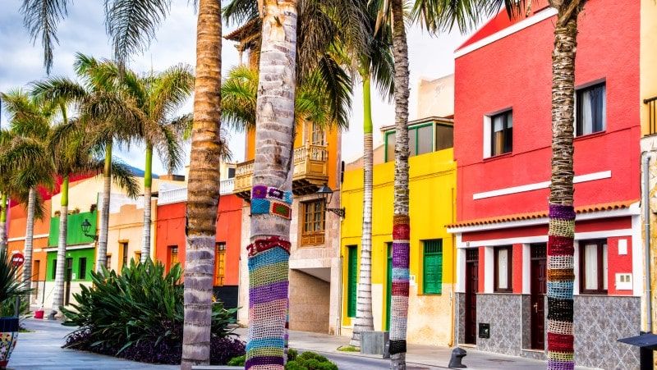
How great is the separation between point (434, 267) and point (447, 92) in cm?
719

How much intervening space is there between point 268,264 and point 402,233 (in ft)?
26.9

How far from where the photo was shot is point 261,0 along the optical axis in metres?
8.38

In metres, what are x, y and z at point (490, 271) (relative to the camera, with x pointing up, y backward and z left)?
(-2.35, -23.61, -4.39)

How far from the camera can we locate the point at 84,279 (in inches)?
2000

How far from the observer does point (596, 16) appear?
68.3 ft

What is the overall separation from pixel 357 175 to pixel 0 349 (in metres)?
17.8

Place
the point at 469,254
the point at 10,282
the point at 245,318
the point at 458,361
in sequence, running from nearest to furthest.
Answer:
1. the point at 10,282
2. the point at 458,361
3. the point at 469,254
4. the point at 245,318

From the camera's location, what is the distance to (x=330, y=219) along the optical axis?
104 ft

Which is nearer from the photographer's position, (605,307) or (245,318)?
(605,307)

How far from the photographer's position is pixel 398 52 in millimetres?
16703

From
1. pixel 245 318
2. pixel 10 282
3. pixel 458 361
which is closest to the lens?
pixel 10 282

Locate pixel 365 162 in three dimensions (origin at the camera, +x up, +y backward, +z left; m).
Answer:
(0.63, -23.98, -1.00)

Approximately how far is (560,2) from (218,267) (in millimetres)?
29188

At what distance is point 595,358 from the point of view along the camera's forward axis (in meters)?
19.3

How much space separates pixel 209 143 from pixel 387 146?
17571mm

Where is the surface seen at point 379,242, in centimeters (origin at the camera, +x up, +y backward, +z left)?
(-190, -2891, -167)

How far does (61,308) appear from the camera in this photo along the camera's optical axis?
1802 cm

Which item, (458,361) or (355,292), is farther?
(355,292)

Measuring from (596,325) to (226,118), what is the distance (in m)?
14.9

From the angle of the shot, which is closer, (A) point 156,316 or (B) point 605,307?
(A) point 156,316

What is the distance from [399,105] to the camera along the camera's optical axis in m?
16.6

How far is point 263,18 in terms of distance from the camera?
8.25 meters
